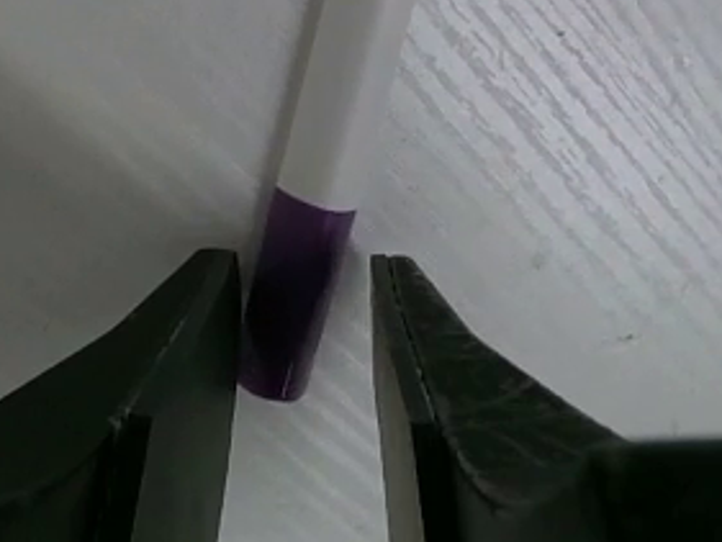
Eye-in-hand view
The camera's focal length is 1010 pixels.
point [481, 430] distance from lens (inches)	3
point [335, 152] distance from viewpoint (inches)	6
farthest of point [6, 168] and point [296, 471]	point [296, 471]
